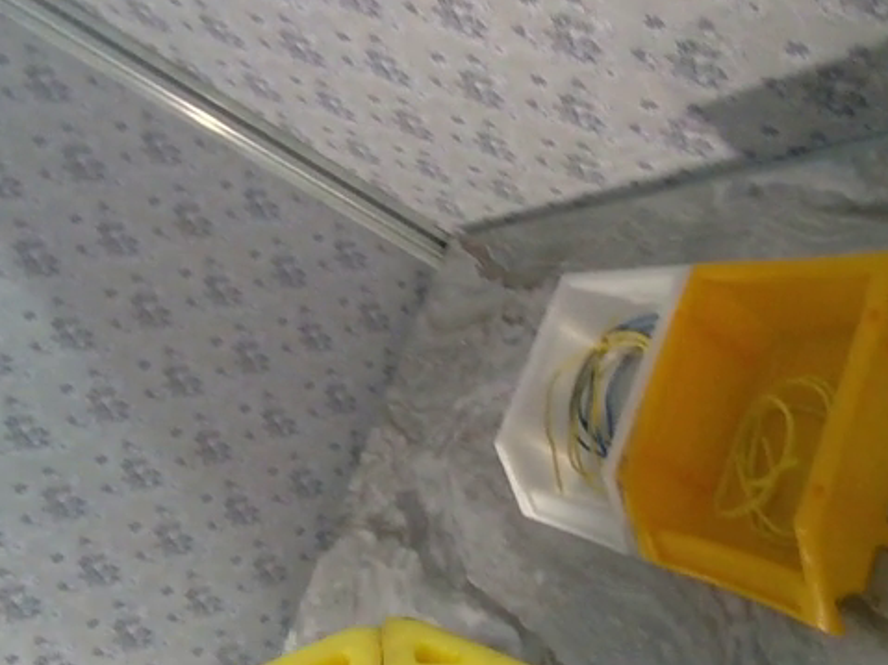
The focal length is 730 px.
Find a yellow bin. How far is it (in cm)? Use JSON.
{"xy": [761, 326], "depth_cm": 44.9}
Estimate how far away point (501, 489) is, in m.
0.639
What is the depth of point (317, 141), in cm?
83.9
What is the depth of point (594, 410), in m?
0.541
